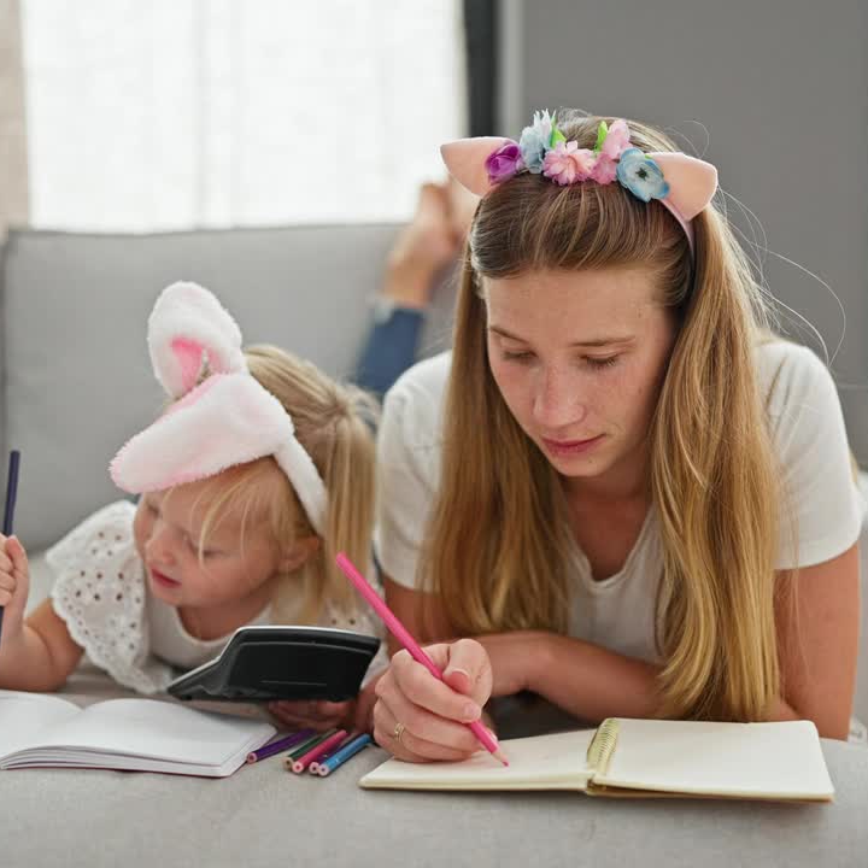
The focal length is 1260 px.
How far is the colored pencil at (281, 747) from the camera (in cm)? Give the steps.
Edge pixels: (247, 756), (315, 733)
Physical span parallel to the image plane ≈ 7.2 cm
Span in pixels = sqrt((315 - 247)^2 + (756 - 733)^2) = 72 px
Distance from the camera = focal length * physical span / span in pixels = 1260 * 7.2 / 72 = 126.0 cm
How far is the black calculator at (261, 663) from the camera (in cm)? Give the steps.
Edge pixels: (176, 678), (365, 677)
Physical span parallel to the image plane ≈ 19.3 cm
Span in pixels = sqrt((365 - 176)^2 + (678 - 677)^2) = 189 px
Distance from the camera = focal length * physical span / span in pixels = 1260 * 19.3 / 189 = 128.7 cm
